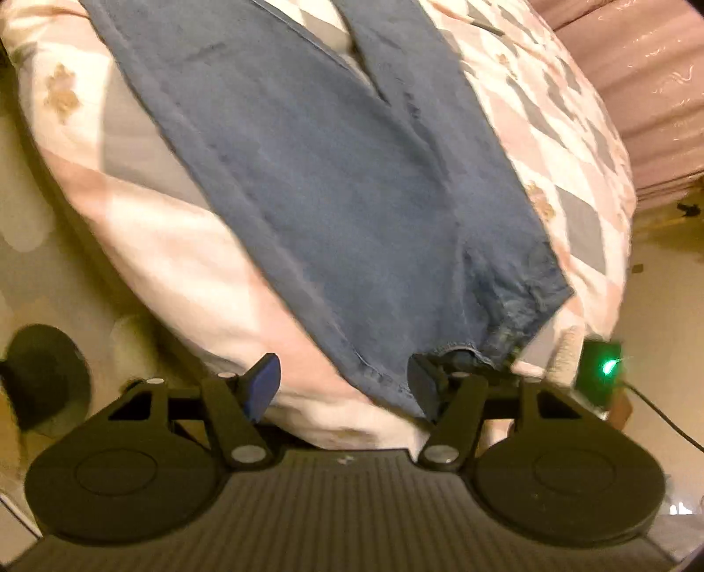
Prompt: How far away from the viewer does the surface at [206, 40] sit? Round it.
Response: 26 cm

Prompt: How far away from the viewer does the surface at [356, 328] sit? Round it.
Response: 29 cm

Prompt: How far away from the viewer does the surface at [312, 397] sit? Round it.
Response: 28 cm

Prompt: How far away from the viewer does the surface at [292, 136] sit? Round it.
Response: 30 cm

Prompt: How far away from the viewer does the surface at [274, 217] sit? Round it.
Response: 27 cm

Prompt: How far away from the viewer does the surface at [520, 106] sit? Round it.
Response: 53 cm

